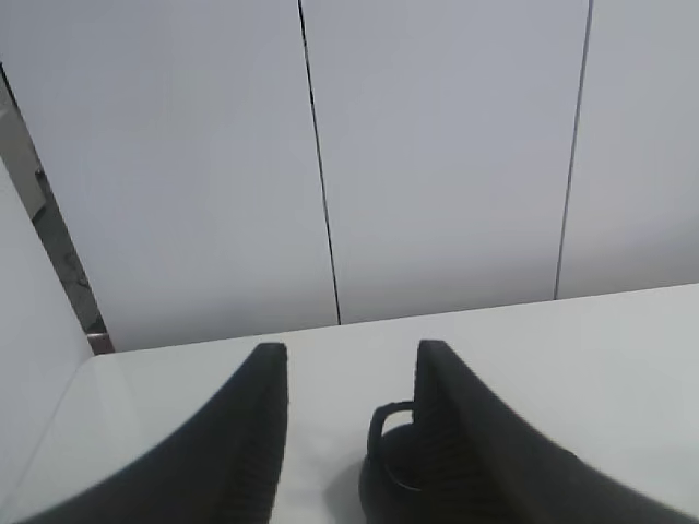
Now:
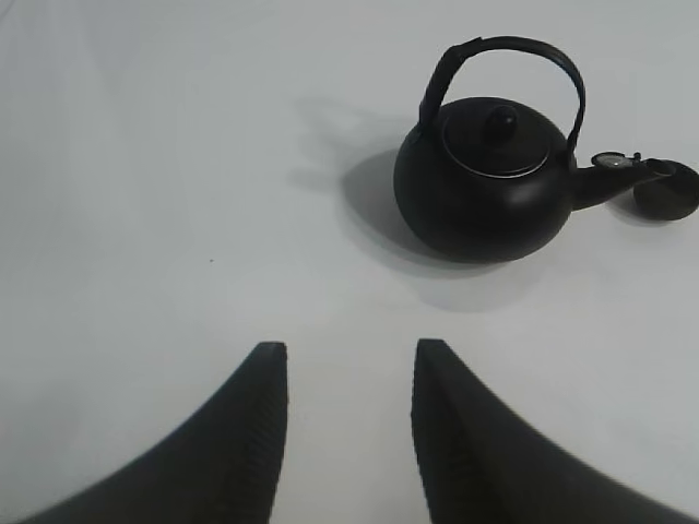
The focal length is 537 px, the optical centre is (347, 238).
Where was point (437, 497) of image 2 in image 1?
on the gripper
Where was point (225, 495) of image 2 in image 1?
on the gripper
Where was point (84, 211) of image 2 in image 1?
out of view
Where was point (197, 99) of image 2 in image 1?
hidden
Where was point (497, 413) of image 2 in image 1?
on the gripper
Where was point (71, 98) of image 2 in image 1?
hidden
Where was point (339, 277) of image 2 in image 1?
out of view
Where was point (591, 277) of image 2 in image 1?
out of view
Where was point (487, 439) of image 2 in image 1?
on the gripper
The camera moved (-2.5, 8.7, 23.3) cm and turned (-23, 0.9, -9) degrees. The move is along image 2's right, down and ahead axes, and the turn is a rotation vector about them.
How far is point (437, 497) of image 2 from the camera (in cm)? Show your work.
Same point in image 1: it moves with the camera, so can't triangulate
Estimated depth ≈ 9.9 cm
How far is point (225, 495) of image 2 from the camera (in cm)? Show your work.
Same point in image 1: it moves with the camera, so can't triangulate
Estimated depth ≈ 6.5 cm
